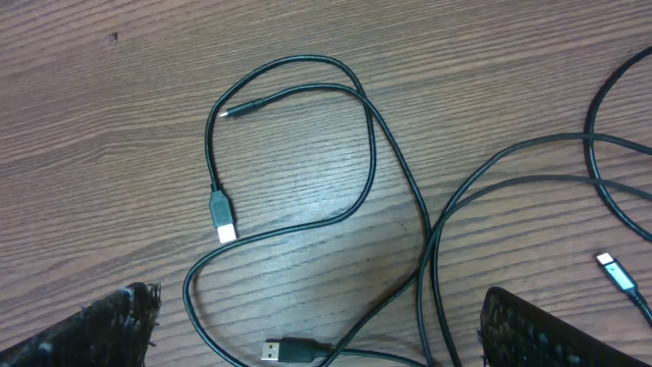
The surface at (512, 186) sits 0.251 m from the camera.
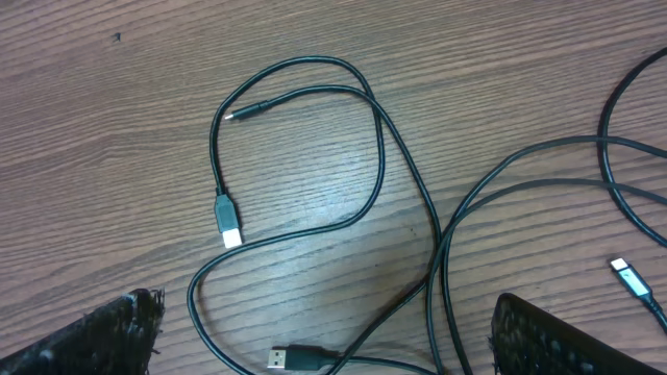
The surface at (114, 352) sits 0.073 m from the camera.
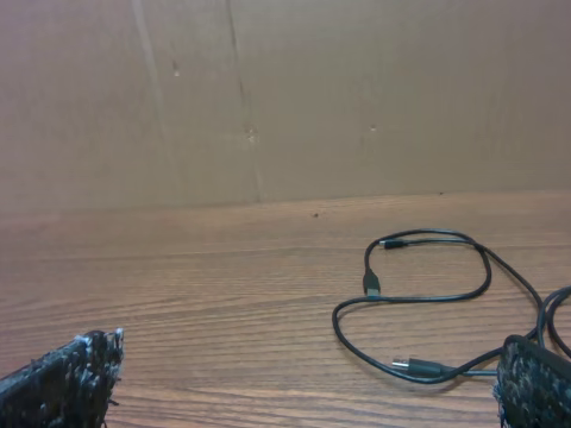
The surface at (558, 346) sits 0.302 m from the camera.
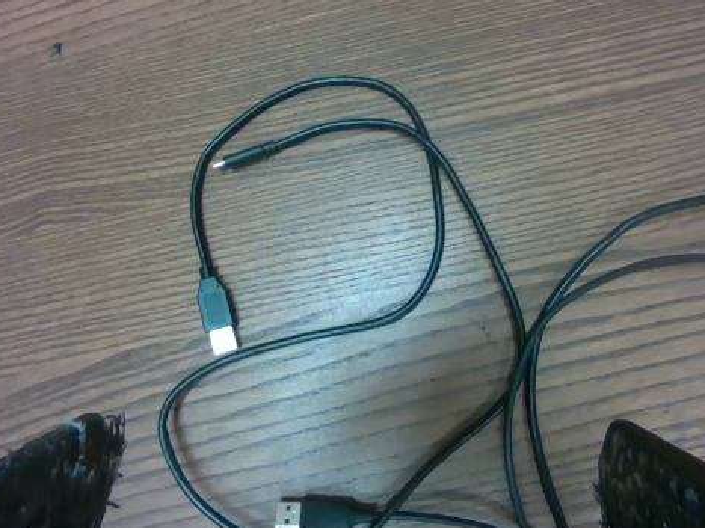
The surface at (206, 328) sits 0.270 m from the camera.
